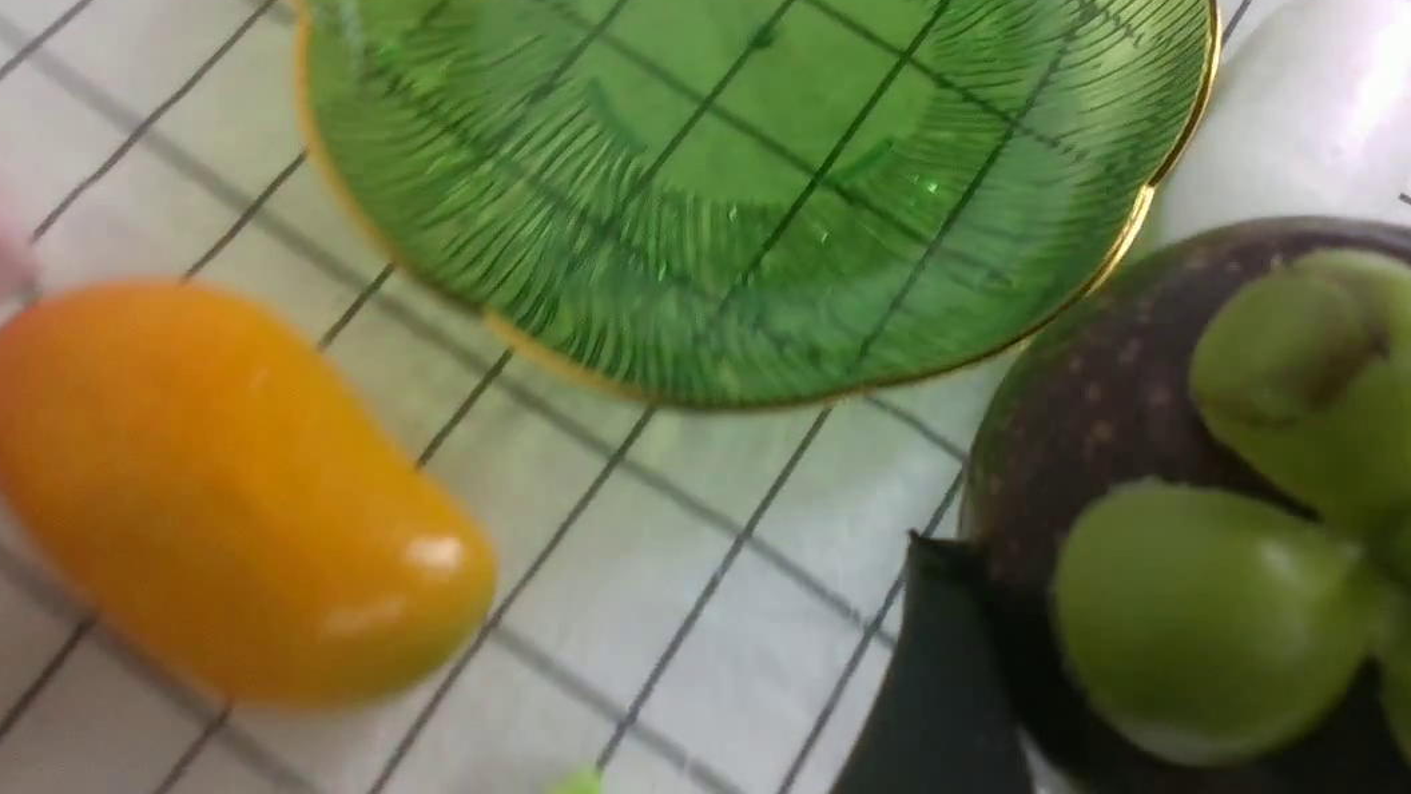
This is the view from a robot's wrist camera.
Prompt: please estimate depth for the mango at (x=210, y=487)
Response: ~0.261 m

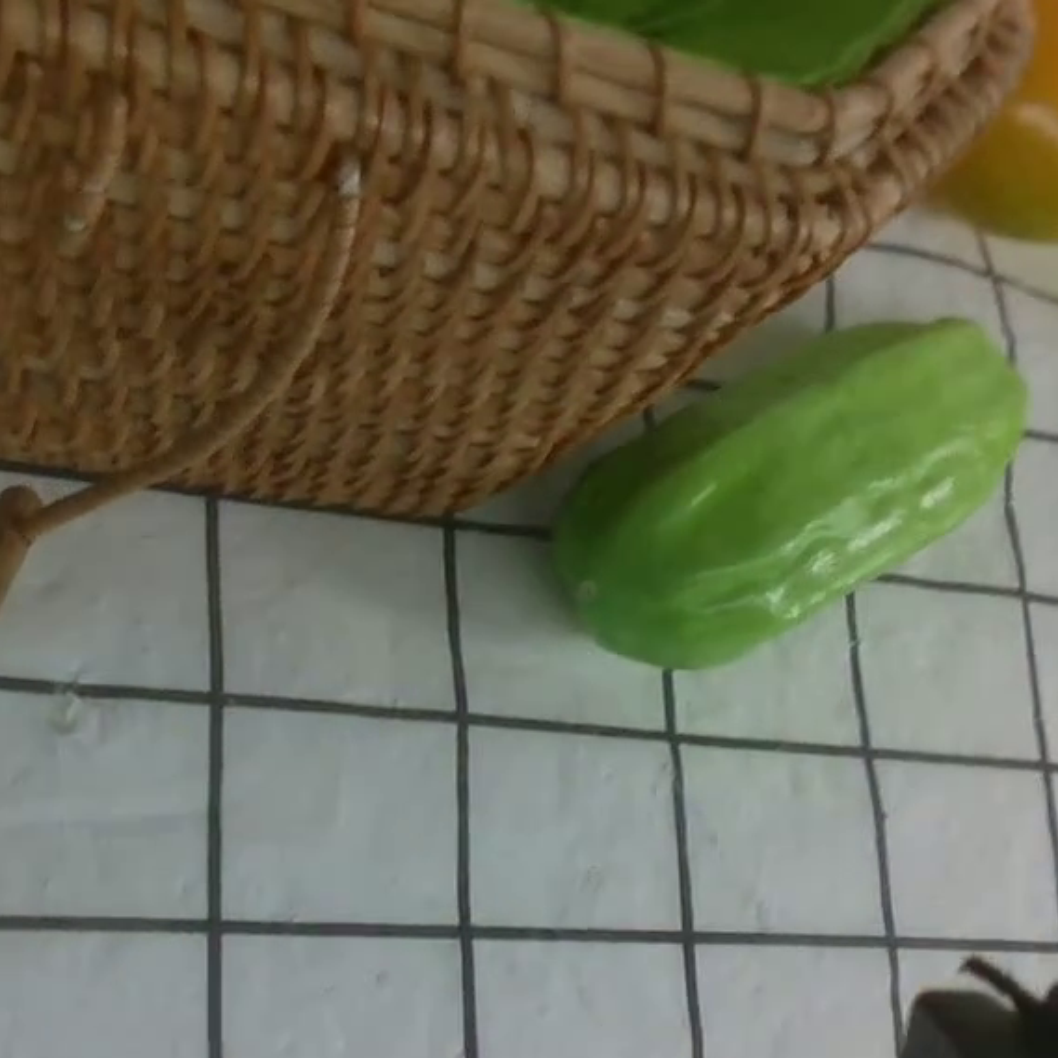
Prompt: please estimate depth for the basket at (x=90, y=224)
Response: ~0.213 m

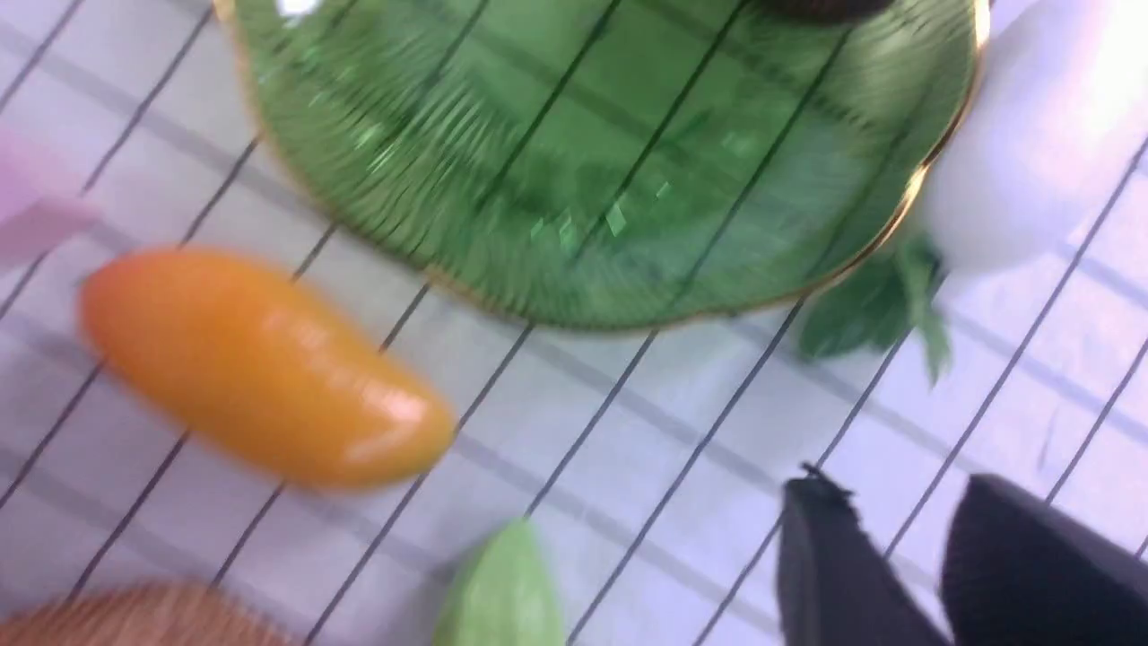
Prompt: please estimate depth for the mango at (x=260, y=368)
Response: ~0.257 m

